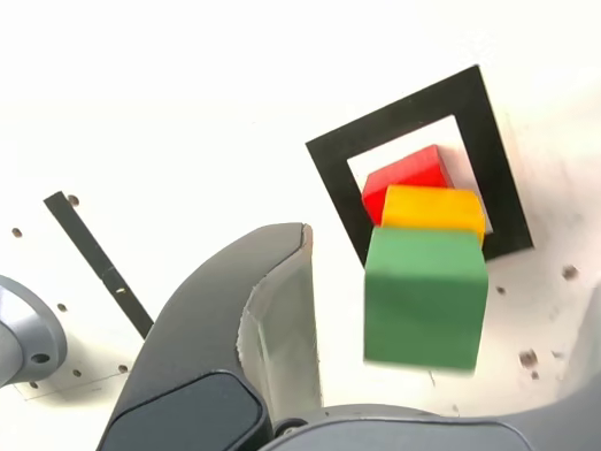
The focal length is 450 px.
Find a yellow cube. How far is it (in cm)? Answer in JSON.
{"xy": [411, 206], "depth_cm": 19.6}
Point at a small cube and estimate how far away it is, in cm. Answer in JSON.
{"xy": [422, 168], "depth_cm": 21.8}
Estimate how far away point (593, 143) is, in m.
0.224
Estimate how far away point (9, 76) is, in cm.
27.6
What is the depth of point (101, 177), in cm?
29.5
